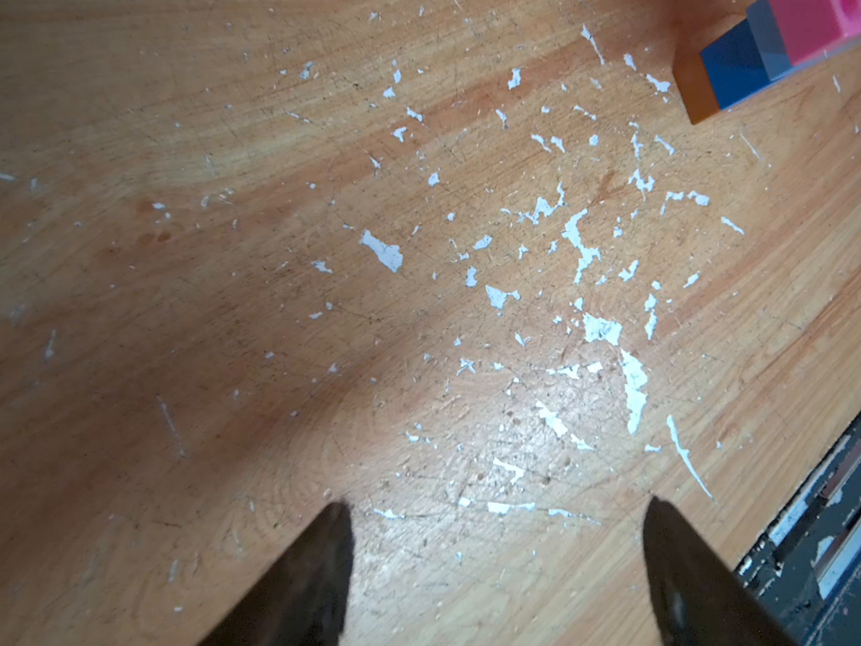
<question>How much reach is still needed along the approach axis to get level with the pink brick? Use a full sentence.</question>
<answer>Along the gripper's pointing direction, the pink brick lies ahead of the fingertips by 11.4 cm.</answer>
<question>alignment move for the pink brick? Use a full sentence.</question>
<answer>For the TCP to aim directly at the pink brick, the required in-plane correction is 11.7 cm right and 10.1 cm up.</answer>
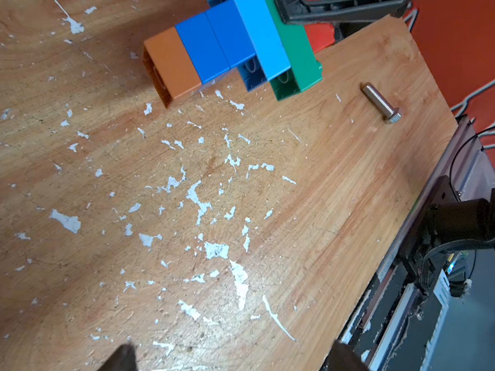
<question>How much reach is still needed along the approach axis to get level with the small blue brick located at (195, 30)? Use a full sentence.</question>
<answer>Along the gripper's pointing direction, the small blue brick located at (195, 30) lies ahead of the fingertips by 13.2 cm.</answer>
<question>alignment move for the small blue brick located at (195, 30)? Use a full sentence.</question>
<answer>For the TCP to aim directly at the small blue brick located at (195, 30), the required in-plane correction is 2.0 cm left and 9.7 cm up.</answer>
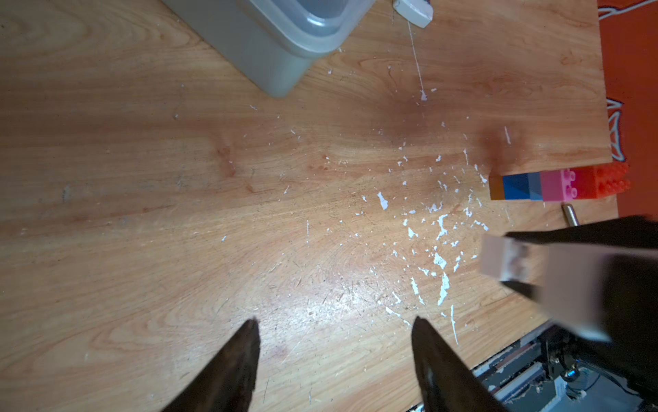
<question>How much reach is still needed along the approach axis to get level with the pink brick? Use a full sentence.</question>
<answer>Along the gripper's pointing direction, the pink brick lies ahead of the fingertips by 15.8 cm.</answer>
